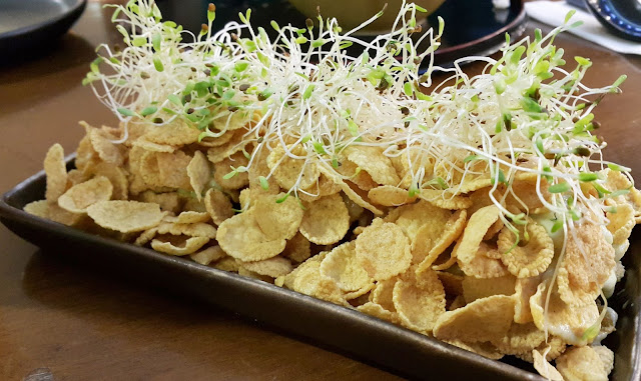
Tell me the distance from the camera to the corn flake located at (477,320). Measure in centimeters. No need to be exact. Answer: 26 cm
